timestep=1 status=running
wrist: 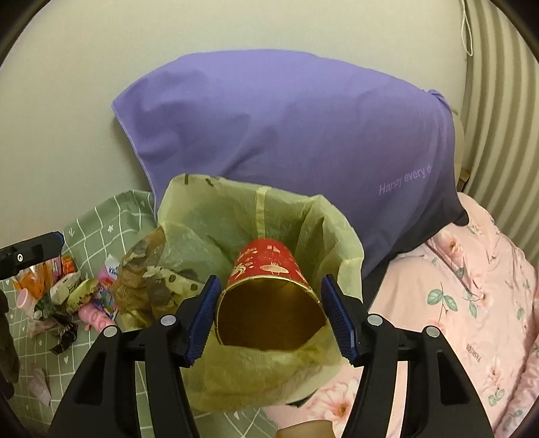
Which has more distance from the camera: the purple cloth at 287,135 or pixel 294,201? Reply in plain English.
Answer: Between pixel 294,201 and the purple cloth at 287,135, the greater distance from the camera belongs to the purple cloth at 287,135.
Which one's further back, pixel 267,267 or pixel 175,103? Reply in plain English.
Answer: Given pixel 267,267 and pixel 175,103, the farther one from the lens is pixel 175,103.
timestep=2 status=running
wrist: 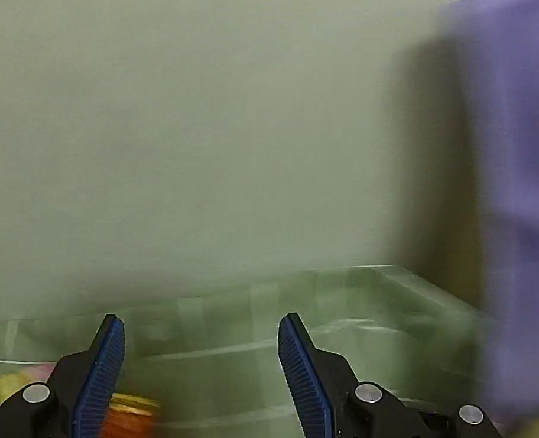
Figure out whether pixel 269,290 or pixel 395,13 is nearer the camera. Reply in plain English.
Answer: Of pixel 395,13 and pixel 269,290, the lower depth value goes to pixel 395,13.
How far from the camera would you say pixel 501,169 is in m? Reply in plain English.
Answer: The estimated depth of pixel 501,169 from the camera is 0.153 m.
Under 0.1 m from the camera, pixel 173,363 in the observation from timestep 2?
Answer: No
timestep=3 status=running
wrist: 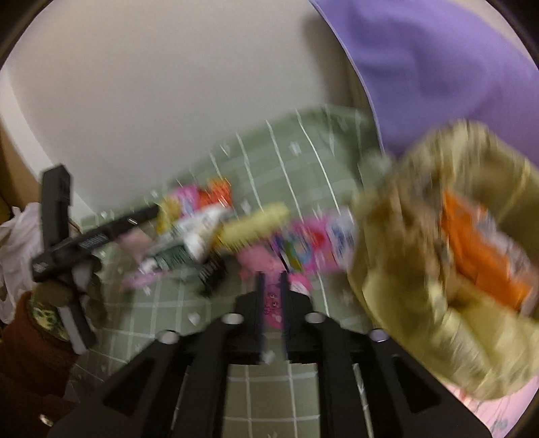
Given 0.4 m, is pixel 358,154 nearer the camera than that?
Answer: Yes
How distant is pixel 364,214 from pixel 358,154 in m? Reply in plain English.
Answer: Pixel 358,154 and pixel 364,214 sit about 0.128 m from each other.
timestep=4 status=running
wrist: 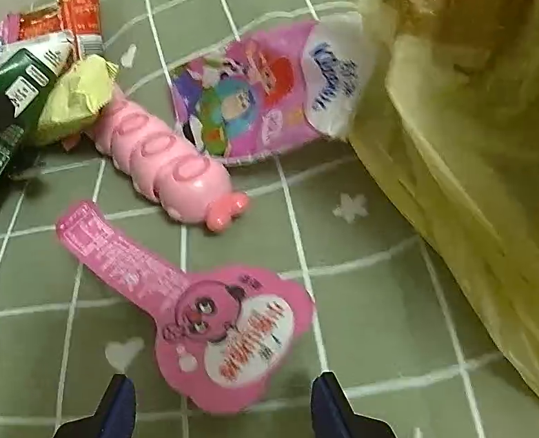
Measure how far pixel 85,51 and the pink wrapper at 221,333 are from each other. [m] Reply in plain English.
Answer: A straight line from pixel 85,51 to the pink wrapper at 221,333 would be 0.207 m long.
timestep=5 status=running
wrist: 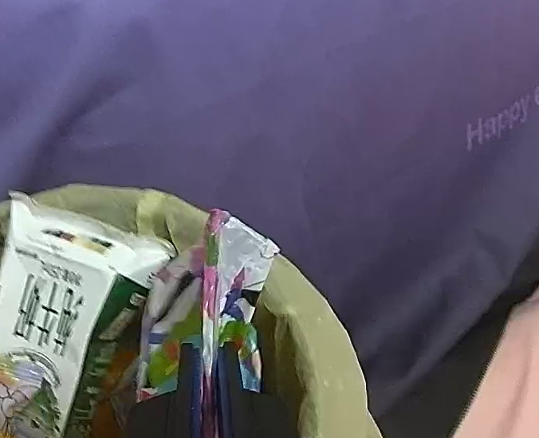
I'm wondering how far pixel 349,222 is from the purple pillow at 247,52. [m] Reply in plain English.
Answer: The distance from the purple pillow at 247,52 to pixel 349,222 is 0.158 m.
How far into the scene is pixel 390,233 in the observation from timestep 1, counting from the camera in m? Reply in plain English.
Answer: In camera coordinates, pixel 390,233 in the observation from timestep 1 has a depth of 0.458 m.
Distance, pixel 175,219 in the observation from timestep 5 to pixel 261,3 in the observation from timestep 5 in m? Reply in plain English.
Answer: Measured in 3D, the distance from pixel 175,219 in the observation from timestep 5 to pixel 261,3 in the observation from timestep 5 is 0.147 m.
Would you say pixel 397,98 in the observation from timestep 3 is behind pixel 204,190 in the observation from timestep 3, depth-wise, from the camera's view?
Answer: No
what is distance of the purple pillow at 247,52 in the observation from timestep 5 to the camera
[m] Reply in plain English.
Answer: Measured from the camera, the purple pillow at 247,52 in the observation from timestep 5 is 0.273 m away.
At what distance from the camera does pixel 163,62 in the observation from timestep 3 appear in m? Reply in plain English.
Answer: In camera coordinates, pixel 163,62 in the observation from timestep 3 has a depth of 0.198 m.
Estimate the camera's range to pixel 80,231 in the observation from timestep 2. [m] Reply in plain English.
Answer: From where the picture was taken, pixel 80,231 in the observation from timestep 2 is about 0.208 m away.
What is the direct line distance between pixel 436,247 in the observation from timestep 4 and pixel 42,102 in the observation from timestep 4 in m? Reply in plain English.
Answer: The distance separating pixel 436,247 in the observation from timestep 4 and pixel 42,102 in the observation from timestep 4 is roughly 0.190 m.
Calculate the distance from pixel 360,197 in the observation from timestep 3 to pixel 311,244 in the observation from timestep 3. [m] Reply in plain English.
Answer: Measured in 3D, the distance from pixel 360,197 in the observation from timestep 3 to pixel 311,244 in the observation from timestep 3 is 0.071 m.
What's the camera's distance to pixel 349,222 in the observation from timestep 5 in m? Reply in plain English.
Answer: The distance between the lens and pixel 349,222 in the observation from timestep 5 is 0.373 m.
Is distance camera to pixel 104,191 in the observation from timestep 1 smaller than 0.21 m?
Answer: No
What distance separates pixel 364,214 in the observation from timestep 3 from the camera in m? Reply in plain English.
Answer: The depth of pixel 364,214 in the observation from timestep 3 is 0.179 m.
